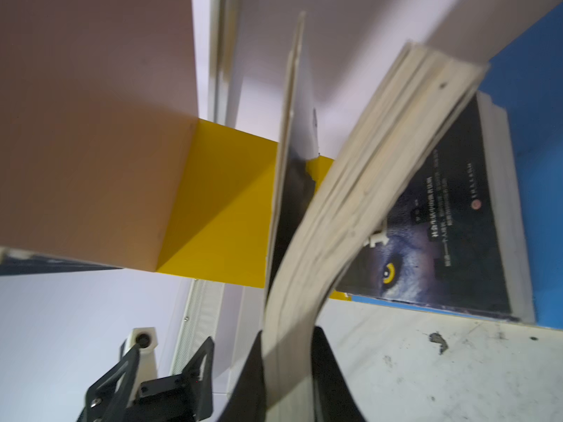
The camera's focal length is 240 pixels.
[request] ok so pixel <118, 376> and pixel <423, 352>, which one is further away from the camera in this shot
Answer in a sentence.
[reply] I think pixel <423, 352>.
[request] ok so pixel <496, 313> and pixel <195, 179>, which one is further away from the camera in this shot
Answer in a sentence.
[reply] I think pixel <195, 179>.
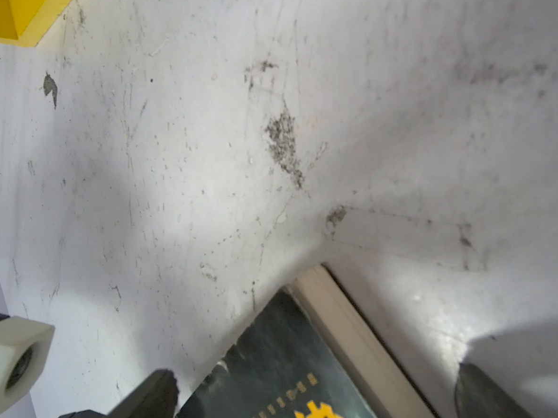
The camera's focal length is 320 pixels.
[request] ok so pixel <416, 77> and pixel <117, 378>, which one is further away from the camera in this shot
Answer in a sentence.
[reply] I think pixel <117, 378>.
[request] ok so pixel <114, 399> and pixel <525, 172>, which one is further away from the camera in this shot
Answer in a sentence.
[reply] I think pixel <114, 399>.
